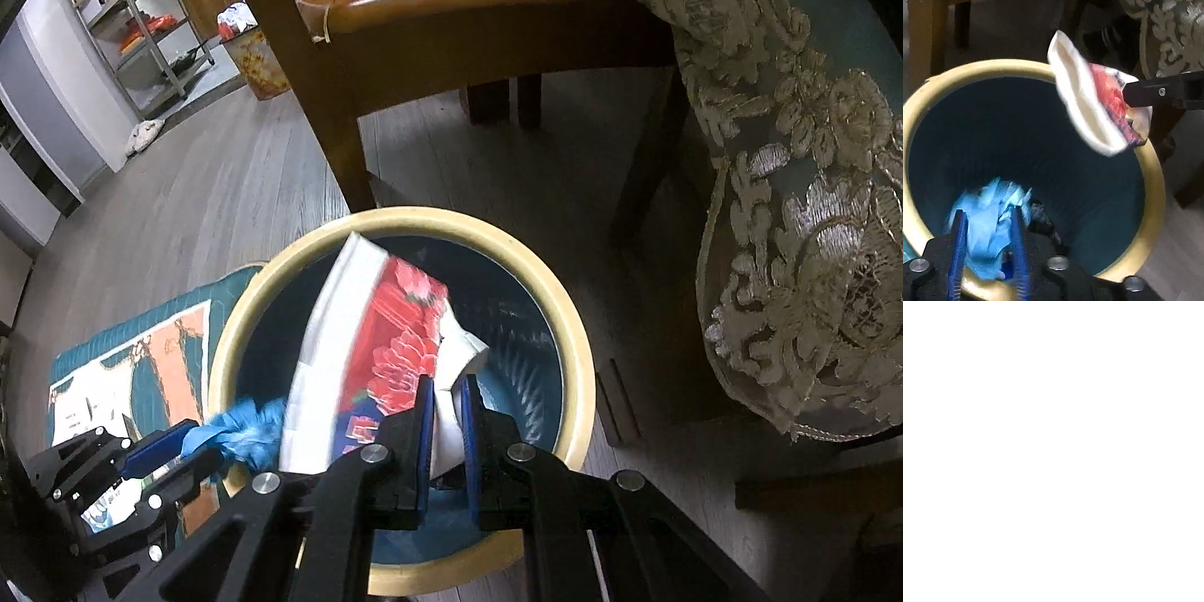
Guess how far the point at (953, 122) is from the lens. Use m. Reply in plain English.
0.259 metres from the camera.
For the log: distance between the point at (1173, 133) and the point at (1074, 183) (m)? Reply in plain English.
Straight line: 0.580 metres.
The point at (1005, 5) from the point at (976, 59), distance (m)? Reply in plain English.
Best guess: 0.514 metres.
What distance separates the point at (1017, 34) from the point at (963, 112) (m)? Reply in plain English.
Roughly 0.711 metres in a straight line.
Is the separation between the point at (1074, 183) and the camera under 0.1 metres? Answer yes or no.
No
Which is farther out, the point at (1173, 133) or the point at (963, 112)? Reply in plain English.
The farther one is the point at (1173, 133).
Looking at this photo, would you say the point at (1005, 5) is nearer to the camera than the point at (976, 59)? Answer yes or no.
No
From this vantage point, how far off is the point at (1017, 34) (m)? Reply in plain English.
Maybe 0.862 metres.
